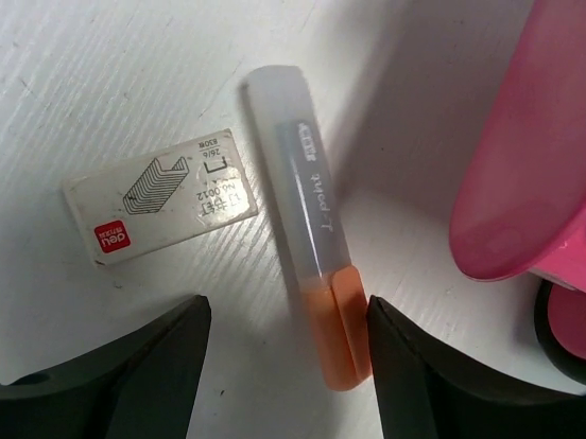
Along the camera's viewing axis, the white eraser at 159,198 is 13 centimetres out.
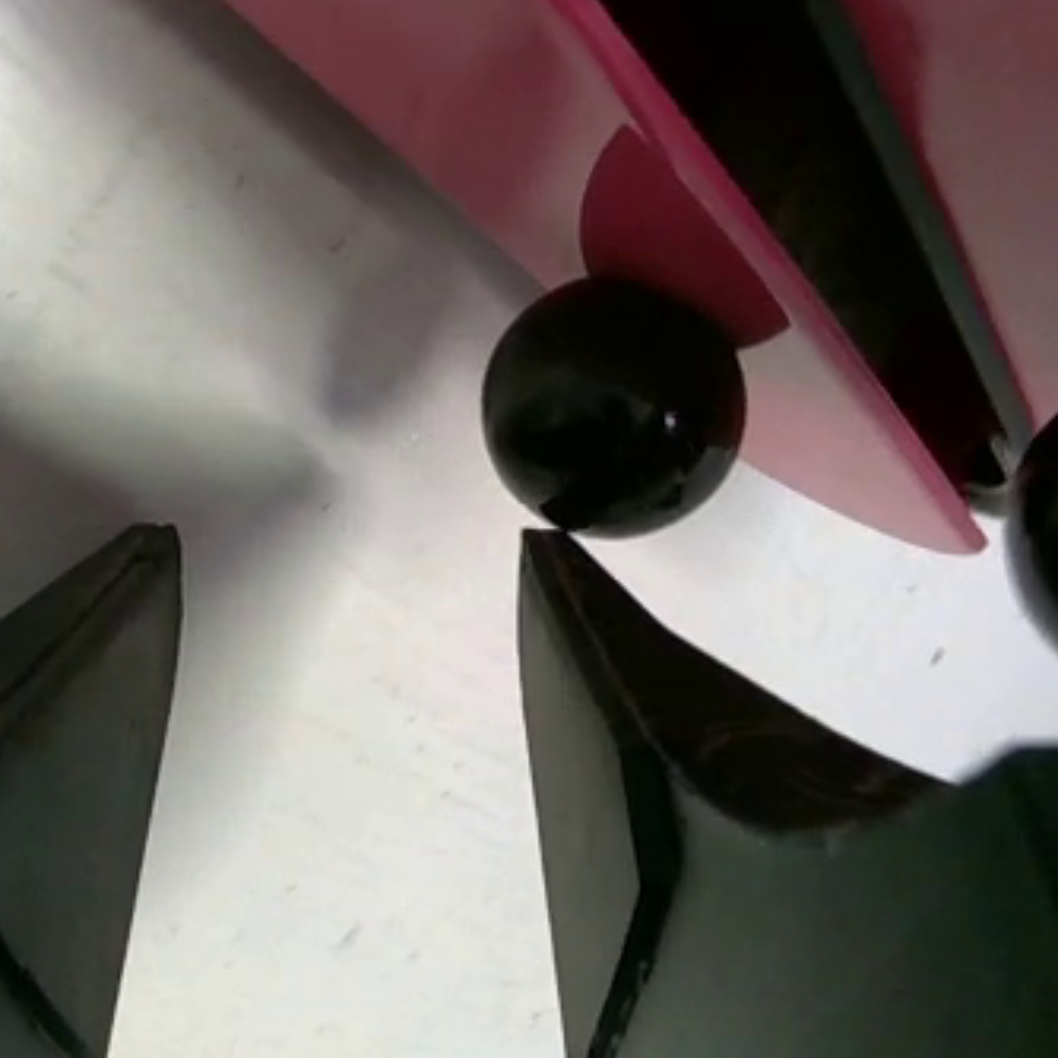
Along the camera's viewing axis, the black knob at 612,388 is 13 centimetres out.
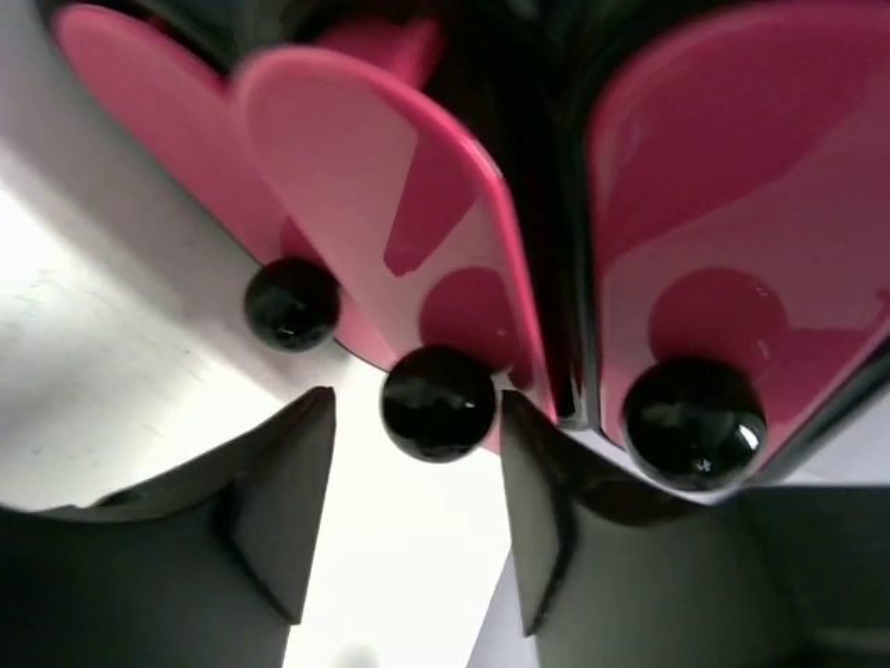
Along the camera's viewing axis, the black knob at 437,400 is 13 centimetres out.
